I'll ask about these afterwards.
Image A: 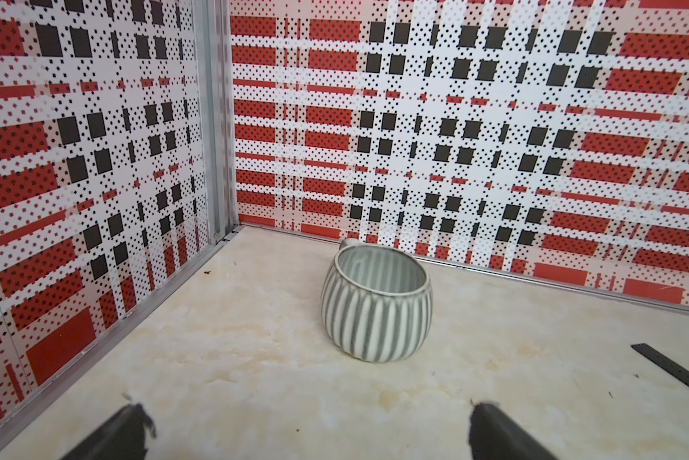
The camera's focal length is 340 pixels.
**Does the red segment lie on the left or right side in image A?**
Left.

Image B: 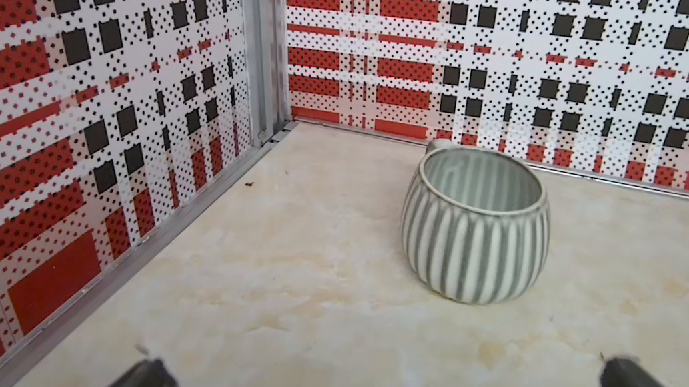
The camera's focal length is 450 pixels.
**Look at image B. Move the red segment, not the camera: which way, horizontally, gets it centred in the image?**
Right.

